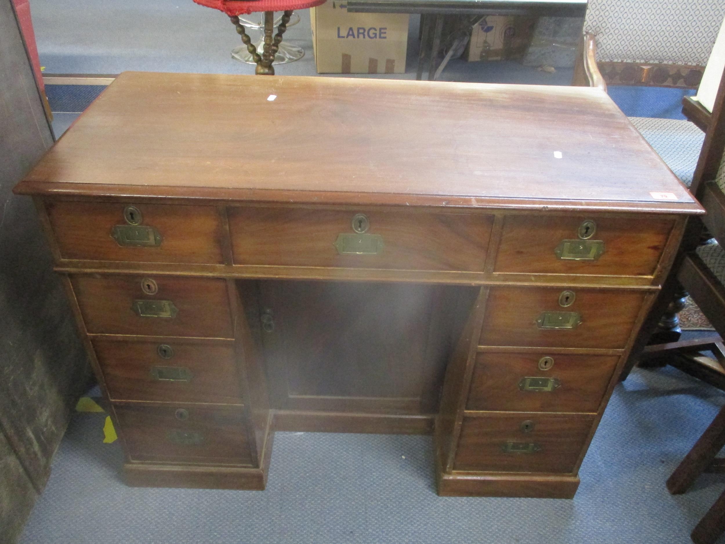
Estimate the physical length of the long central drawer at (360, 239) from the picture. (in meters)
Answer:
0.45 meters
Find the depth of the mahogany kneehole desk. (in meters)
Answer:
1.47 meters
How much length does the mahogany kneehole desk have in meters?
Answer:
1.15 meters
